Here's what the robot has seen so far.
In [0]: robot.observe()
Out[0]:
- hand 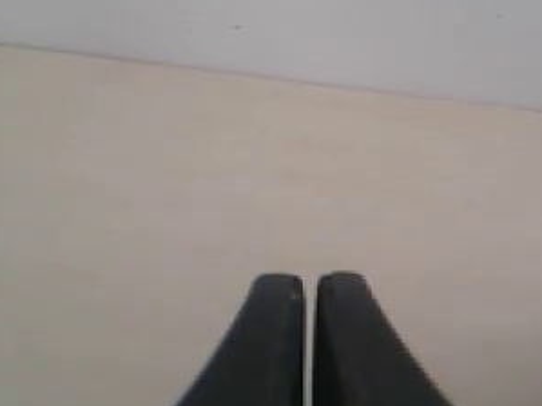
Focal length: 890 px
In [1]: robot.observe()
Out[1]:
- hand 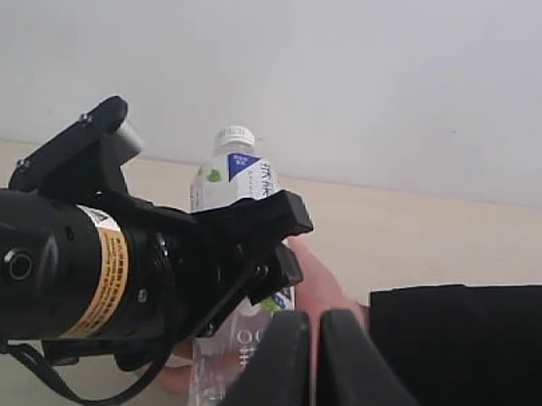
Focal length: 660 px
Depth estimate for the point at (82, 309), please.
Its depth is about 24.2 centimetres.
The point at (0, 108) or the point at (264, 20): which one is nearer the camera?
The point at (264, 20), by the look of it.
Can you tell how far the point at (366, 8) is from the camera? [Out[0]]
The camera is 68.9 centimetres from the point at (366, 8).
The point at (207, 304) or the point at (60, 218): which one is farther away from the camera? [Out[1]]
Probably the point at (207, 304).
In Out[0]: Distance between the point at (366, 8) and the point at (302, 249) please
It's about 22.3 centimetres.
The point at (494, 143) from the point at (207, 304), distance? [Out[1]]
47.9 centimetres or so.
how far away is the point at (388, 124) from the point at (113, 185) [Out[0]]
Best guess: 22.2 centimetres.
